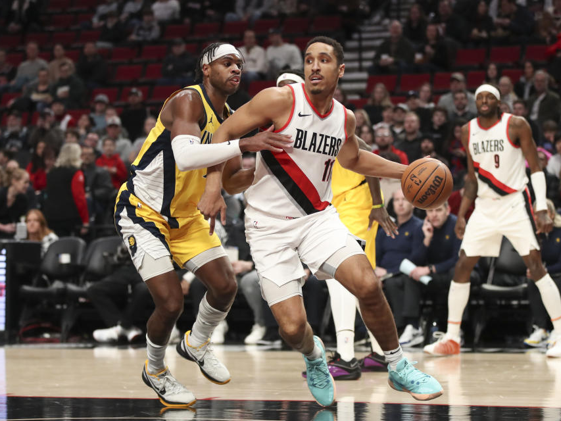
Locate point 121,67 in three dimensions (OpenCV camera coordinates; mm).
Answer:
(-3064, -2765, 16266)

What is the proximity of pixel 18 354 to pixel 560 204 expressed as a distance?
603 cm

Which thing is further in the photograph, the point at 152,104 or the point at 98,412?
the point at 152,104

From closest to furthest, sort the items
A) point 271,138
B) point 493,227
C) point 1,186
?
point 271,138, point 493,227, point 1,186

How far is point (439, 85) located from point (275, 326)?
5.75 meters

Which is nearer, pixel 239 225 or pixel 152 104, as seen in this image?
pixel 239 225

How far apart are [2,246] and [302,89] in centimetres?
586

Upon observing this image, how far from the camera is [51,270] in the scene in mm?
9799

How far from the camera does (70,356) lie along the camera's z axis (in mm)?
7967

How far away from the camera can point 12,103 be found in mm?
15584

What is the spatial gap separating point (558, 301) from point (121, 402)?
4.10 meters

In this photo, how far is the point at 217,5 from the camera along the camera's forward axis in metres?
17.2

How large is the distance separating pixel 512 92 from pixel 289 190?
7857 millimetres

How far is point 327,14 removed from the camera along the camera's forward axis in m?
15.7

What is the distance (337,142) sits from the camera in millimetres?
4494

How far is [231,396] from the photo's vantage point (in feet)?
16.9

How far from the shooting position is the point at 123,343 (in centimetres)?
927

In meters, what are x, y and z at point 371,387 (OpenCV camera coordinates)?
(0.60, 1.16, 5.50)

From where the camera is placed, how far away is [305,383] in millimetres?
5802

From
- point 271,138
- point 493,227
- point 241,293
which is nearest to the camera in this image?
point 271,138

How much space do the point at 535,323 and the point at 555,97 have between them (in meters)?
3.91

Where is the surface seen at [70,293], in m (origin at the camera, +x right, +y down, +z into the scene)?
(-2.39, 0.94, 9.57)

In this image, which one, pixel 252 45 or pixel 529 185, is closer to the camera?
pixel 529 185
